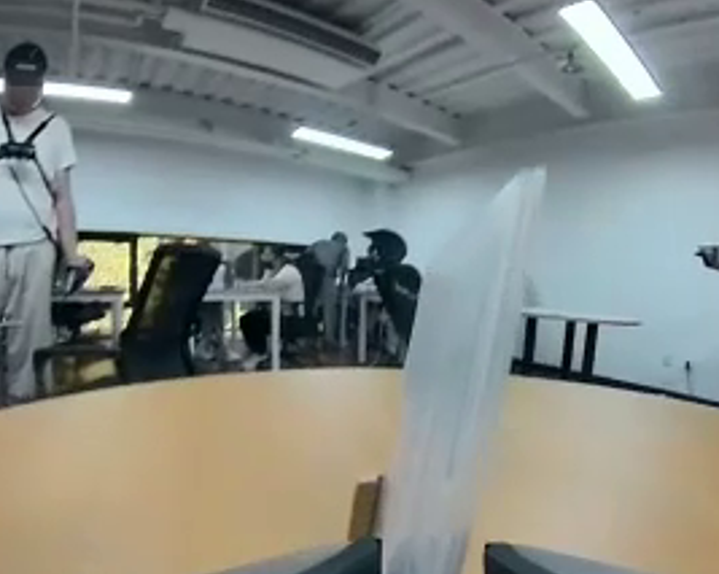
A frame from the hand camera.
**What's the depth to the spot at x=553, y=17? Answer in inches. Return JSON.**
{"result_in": 106.2}

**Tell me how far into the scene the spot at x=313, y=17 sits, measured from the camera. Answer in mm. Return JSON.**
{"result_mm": 2908}

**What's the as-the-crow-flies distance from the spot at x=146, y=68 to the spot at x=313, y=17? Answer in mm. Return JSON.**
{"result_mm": 2216}

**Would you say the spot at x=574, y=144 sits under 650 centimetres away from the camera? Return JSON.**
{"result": true}

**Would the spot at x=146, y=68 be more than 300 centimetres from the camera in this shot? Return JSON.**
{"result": true}

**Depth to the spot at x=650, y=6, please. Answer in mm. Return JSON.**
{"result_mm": 2209}

